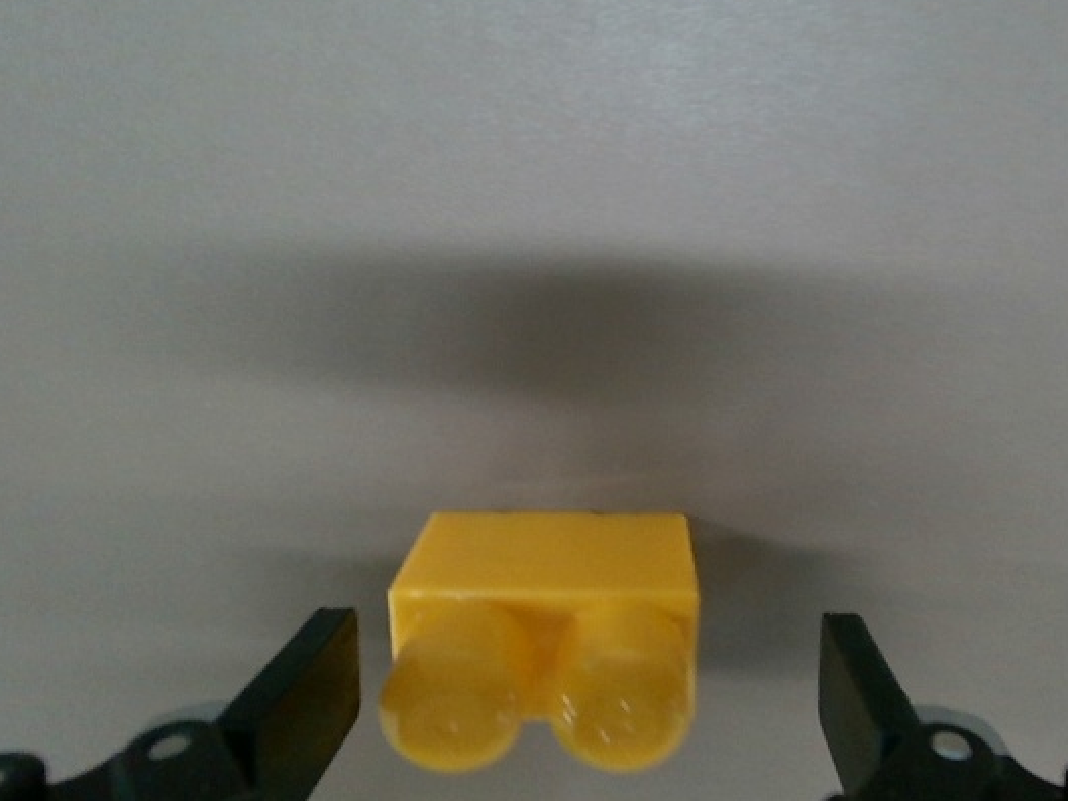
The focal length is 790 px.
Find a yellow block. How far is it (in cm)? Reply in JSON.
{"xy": [558, 618], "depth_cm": 15.6}
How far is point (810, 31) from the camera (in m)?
0.170
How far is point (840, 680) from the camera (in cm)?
13.2
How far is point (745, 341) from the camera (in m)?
0.184
